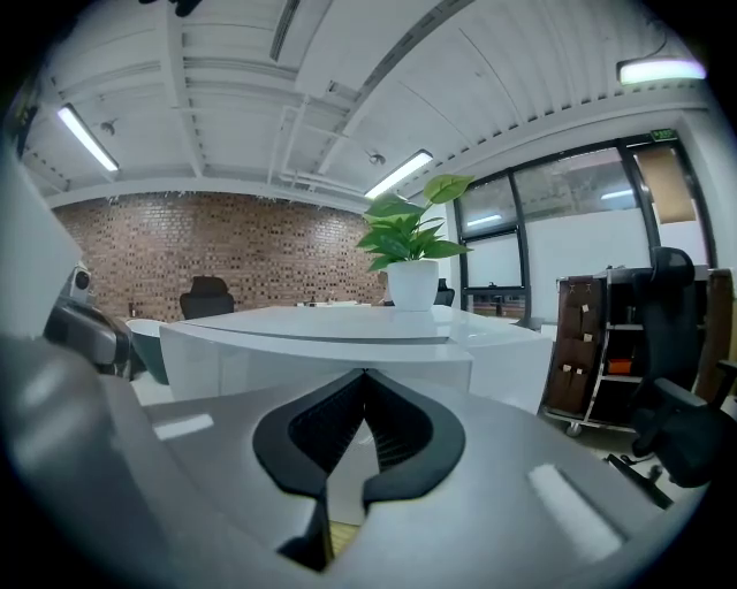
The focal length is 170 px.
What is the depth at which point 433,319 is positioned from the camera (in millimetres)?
201

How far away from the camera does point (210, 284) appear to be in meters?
1.219

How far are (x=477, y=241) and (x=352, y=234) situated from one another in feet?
6.907

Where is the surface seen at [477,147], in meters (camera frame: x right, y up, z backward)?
(1.480, 1.914, -1.731)

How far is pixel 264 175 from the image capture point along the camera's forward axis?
91.36 inches

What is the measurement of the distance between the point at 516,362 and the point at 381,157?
231.6 centimetres

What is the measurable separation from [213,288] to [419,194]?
10.700ft

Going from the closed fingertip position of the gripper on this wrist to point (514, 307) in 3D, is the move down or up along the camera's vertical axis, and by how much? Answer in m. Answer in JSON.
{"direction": "down", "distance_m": 0.180}

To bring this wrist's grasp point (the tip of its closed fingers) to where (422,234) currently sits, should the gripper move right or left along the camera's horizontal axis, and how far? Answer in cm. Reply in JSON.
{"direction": "right", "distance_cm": 10.2}

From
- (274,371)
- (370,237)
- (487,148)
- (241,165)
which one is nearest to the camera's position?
(274,371)

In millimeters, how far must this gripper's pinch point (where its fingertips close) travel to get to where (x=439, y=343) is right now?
72

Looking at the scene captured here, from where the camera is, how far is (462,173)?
2.123 meters

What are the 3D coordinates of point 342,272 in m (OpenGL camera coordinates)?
(-0.431, 0.313, -3.032)

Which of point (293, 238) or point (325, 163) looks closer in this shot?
point (325, 163)

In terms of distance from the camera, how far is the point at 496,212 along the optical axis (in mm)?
2014

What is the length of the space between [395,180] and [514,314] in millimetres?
2370

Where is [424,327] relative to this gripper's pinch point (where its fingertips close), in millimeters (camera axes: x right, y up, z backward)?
(62, 17, -56)

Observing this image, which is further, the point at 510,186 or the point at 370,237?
the point at 510,186

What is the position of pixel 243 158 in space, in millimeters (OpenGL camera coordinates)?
(-1792, 1914, -1859)

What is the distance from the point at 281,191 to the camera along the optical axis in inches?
92.18

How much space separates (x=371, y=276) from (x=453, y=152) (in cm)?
246.6

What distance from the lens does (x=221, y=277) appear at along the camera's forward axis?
2023mm

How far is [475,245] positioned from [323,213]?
2.524 metres

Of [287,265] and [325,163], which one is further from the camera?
[287,265]

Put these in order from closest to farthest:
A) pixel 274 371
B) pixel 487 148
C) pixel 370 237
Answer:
pixel 274 371, pixel 370 237, pixel 487 148

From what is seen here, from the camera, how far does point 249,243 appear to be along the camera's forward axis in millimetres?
2223

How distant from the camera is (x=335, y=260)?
296.3 cm
